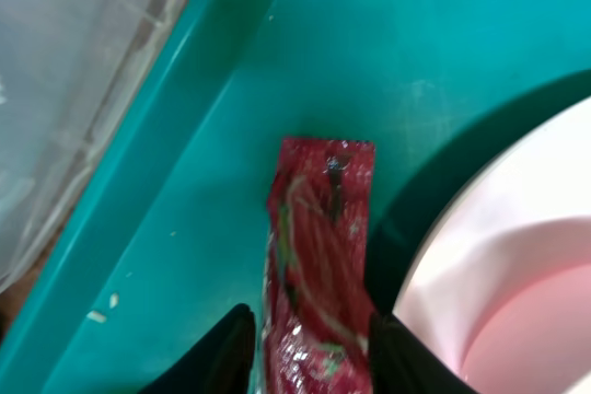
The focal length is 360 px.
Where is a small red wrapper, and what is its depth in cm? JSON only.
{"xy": [317, 305], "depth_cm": 10.1}
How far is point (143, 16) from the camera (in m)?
0.103
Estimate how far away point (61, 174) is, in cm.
11.2
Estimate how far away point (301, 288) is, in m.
0.101
